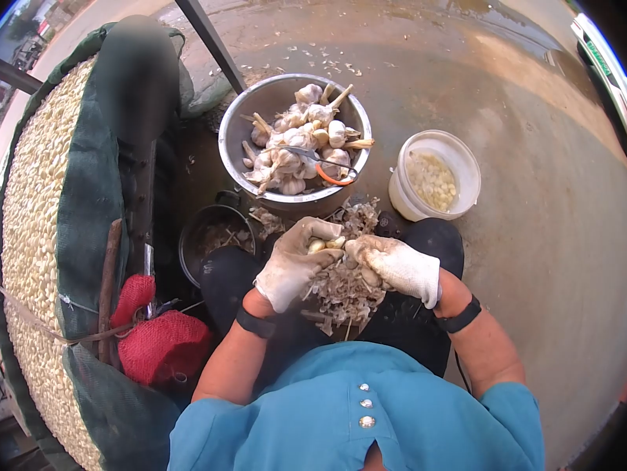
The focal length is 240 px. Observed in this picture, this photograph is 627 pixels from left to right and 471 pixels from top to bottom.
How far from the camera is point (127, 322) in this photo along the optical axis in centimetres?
32.6

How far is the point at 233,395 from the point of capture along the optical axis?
280mm

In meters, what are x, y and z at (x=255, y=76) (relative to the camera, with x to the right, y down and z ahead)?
(-0.250, -0.726, 0.897)

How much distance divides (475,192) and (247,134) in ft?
2.144

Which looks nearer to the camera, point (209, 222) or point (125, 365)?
point (125, 365)

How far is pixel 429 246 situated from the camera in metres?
0.375

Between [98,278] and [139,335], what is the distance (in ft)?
0.434

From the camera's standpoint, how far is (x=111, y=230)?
32.4 cm

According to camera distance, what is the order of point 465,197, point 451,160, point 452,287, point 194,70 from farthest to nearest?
1. point 194,70
2. point 451,160
3. point 465,197
4. point 452,287

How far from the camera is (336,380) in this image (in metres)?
0.257

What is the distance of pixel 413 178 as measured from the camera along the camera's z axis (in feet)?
2.503

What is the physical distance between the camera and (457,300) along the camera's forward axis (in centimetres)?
24.7

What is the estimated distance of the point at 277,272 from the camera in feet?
0.984

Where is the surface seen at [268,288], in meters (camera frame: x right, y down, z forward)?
(-0.056, 0.068, 0.297)

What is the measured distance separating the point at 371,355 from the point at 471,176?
63.4 cm

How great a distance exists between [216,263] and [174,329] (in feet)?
0.488

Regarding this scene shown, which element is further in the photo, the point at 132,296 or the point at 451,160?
the point at 451,160

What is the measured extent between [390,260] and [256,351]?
0.218 metres

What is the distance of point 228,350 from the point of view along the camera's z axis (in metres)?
0.295

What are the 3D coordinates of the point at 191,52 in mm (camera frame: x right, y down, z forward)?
(-710, -1112, 995)

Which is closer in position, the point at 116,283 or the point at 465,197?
the point at 116,283

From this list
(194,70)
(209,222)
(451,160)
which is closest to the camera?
(451,160)

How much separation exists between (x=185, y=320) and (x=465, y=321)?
47.2 cm
